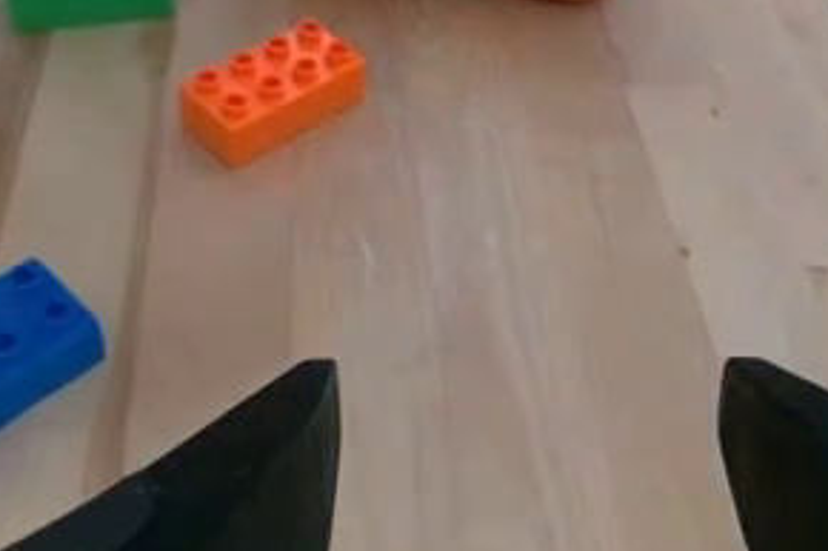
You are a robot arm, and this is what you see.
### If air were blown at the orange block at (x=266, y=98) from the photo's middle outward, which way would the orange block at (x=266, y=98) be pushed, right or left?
Left

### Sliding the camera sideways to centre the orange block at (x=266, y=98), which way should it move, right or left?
Left

